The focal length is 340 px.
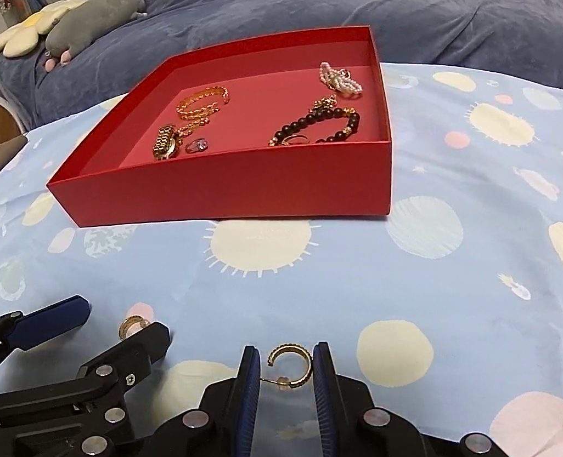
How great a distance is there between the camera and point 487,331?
0.130 metres

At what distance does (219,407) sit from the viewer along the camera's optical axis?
0.271 ft

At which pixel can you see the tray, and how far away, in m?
(230, 186), 0.187 m

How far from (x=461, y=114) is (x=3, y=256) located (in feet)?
1.452

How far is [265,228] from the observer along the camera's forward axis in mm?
199

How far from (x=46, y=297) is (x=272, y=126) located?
22.3cm

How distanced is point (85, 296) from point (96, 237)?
54 millimetres

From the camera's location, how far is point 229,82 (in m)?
0.370

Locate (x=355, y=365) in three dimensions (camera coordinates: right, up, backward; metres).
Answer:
(0.032, -0.059, -0.135)

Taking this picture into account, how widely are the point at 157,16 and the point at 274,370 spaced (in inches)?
48.02

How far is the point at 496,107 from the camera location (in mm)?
257

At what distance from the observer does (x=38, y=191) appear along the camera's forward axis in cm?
30.8

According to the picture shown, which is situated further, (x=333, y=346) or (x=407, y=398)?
(x=333, y=346)

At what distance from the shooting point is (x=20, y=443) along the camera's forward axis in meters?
0.065

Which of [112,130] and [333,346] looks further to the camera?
[112,130]

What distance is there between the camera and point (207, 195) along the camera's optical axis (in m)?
0.195

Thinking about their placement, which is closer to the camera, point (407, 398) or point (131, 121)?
point (407, 398)

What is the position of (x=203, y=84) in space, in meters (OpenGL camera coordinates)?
(-0.094, 0.179, -0.383)
